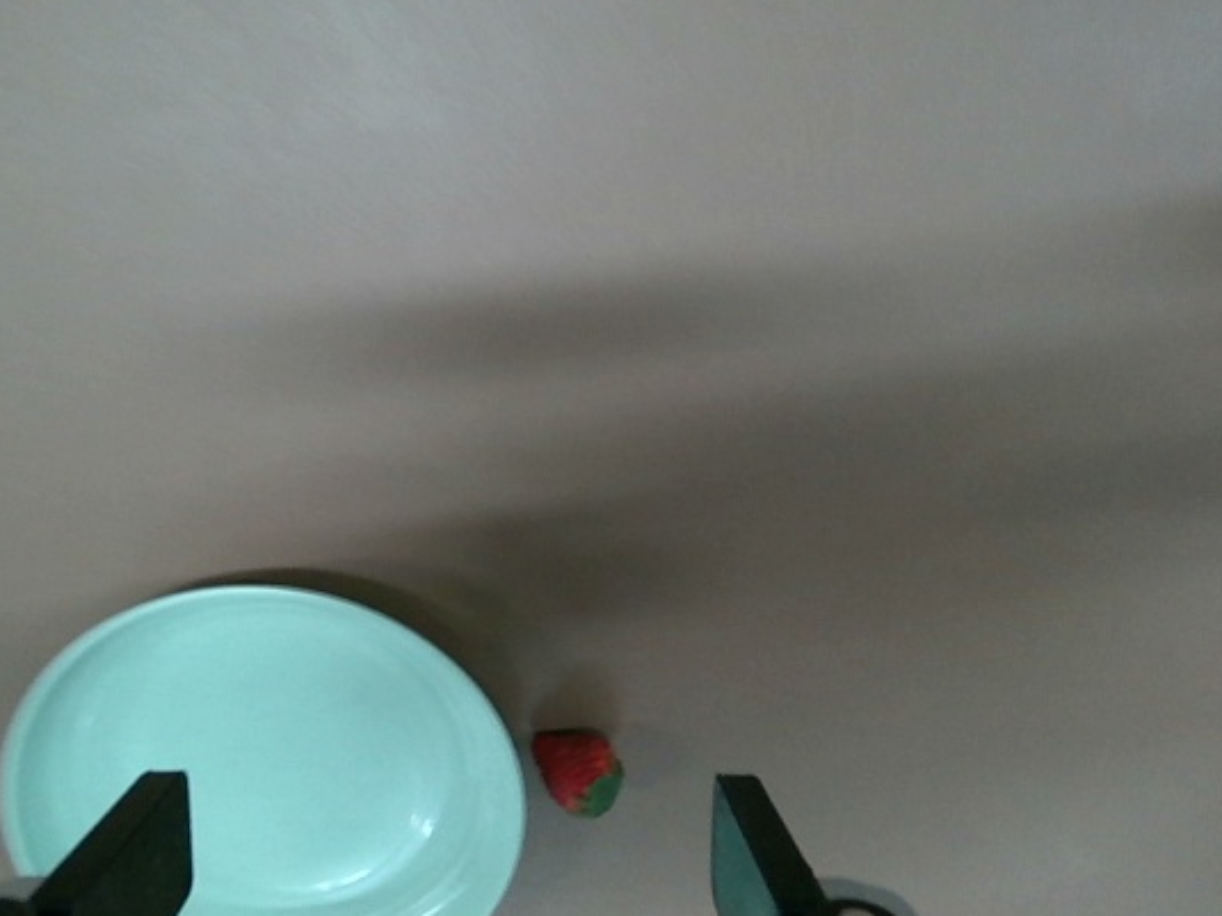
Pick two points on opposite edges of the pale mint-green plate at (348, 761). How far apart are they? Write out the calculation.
True span ≈ 19.9 cm
Edges: (1, 791), (521, 791)
Span in the image = 521 - 1 = 520 px
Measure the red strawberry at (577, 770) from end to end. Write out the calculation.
True span ≈ 3.3 cm
Edges: (577, 729), (577, 814)
Span in the image = 814 - 729 = 85 px
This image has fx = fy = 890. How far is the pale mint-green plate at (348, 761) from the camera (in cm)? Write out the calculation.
Depth = focal length * true span / span in the image = 890 * 19.9 / 520 = 34.1 cm
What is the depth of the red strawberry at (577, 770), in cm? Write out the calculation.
Depth = focal length * true span / span in the image = 890 * 3.3 / 85 = 34.6 cm
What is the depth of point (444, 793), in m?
0.371
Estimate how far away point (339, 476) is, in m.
0.334
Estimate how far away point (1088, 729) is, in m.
0.385
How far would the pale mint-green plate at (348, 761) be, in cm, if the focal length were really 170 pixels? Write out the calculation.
Depth = focal length * true span / span in the image = 170 * 19.9 / 520 = 6.5 cm
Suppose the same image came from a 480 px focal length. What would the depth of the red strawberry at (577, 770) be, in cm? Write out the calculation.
Depth = focal length * true span / span in the image = 480 * 3.3 / 85 = 18.6 cm
